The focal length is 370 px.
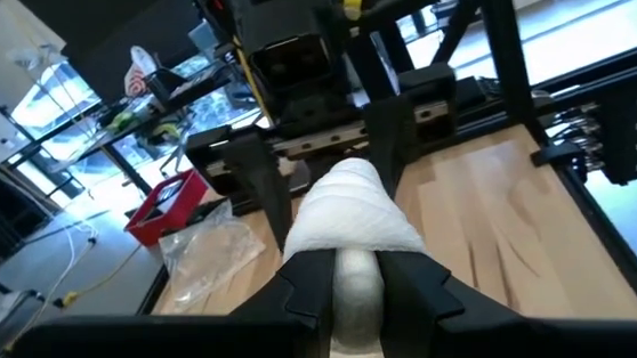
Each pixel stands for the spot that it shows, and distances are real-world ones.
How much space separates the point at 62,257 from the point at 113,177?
3.360 feet

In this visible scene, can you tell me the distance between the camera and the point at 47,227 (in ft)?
13.408

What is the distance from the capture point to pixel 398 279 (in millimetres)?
77

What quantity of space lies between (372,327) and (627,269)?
0.411 m

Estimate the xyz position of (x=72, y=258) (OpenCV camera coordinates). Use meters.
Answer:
(-2.155, 0.694, 3.142)

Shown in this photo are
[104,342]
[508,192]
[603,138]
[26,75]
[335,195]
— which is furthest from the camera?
[26,75]

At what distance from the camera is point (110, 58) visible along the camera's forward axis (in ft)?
10.918

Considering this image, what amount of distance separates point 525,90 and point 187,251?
68.5 centimetres

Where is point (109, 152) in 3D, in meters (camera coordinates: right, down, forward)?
(-1.522, -0.195, 2.634)

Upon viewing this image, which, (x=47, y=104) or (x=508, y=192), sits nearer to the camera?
(x=508, y=192)

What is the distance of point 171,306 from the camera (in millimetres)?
683

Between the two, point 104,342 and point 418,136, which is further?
point 418,136

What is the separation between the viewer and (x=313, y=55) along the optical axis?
23.1 centimetres

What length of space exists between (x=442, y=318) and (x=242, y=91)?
119.97 inches

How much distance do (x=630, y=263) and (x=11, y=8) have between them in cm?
443.7

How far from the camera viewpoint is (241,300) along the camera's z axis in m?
0.605

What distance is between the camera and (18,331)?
2.525 metres

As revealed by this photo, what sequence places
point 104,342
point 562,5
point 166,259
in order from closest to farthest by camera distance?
1. point 104,342
2. point 166,259
3. point 562,5

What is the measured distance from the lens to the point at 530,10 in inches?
98.83

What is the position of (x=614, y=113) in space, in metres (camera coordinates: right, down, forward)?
(0.455, -0.101, 0.574)

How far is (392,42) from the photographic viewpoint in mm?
1307

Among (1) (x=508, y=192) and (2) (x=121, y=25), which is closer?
(1) (x=508, y=192)

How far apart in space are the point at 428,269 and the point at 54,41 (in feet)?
13.984
